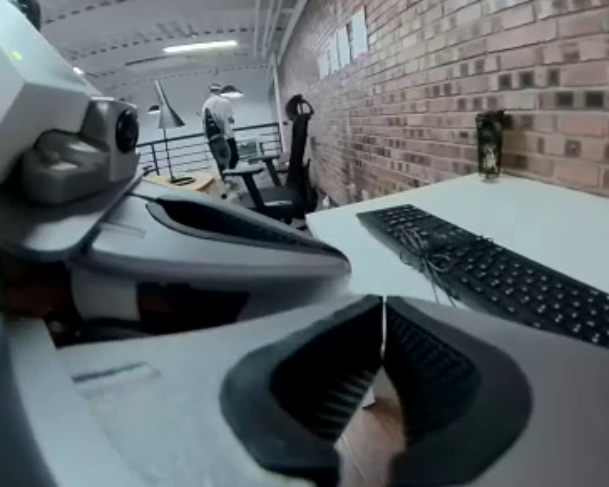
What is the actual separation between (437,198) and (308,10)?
297.3cm

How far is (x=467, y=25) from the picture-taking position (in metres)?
0.494

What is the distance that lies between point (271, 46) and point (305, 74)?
1.821 metres

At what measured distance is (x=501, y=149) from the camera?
53.3 centimetres

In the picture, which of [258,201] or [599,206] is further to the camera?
[258,201]

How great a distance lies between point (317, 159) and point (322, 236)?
2.803 m

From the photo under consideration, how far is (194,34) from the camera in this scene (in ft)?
12.076

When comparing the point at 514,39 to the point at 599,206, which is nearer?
the point at 599,206

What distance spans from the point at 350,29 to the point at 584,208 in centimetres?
174.2

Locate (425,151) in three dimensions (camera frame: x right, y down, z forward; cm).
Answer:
(52.0, -38.8, 95.6)

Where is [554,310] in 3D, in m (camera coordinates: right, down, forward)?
(0.235, 0.087, 0.179)

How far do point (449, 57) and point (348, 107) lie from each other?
1130mm

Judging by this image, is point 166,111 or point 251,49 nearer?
point 166,111

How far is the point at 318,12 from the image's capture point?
183.4 centimetres

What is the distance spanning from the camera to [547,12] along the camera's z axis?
244mm

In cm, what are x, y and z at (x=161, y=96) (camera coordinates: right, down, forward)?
(-77.2, -67.6, 112.8)

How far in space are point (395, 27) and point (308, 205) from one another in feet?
4.026

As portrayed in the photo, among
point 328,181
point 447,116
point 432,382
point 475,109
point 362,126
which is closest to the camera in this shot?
point 432,382

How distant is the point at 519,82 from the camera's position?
0.421m

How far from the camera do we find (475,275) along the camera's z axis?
260 millimetres

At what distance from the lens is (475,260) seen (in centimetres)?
28.6

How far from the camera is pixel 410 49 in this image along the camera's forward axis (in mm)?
813

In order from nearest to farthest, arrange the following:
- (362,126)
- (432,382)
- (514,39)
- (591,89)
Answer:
1. (432,382)
2. (591,89)
3. (514,39)
4. (362,126)
